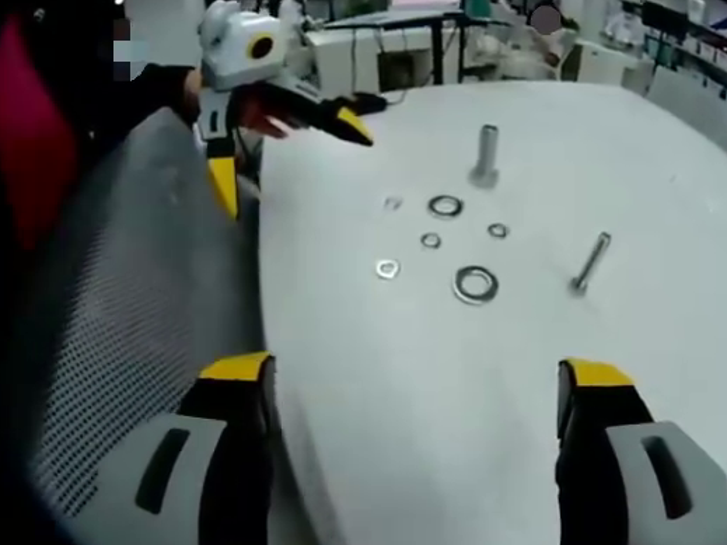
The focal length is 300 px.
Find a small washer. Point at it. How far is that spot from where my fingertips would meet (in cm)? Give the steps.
Where the fingertips would meet: at (413, 369), depth: about 12.5 cm
Small washer: at (469, 272), depth: about 23.5 cm
Forward = object depth - fingertip depth = 23.5 - 12.5 = 11.0 cm
Right of the fingertips: about 4.9 cm
Down from the fingertips: about -3.0 cm
Straight-line distance = sqrt(forward^2 + right^2 + down^2) = sqrt(11.0^2 + 4.9^2 + (-3.0)^2) = 12.4 cm
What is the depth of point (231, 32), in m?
0.177
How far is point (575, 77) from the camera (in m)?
2.902
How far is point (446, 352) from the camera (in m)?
0.186
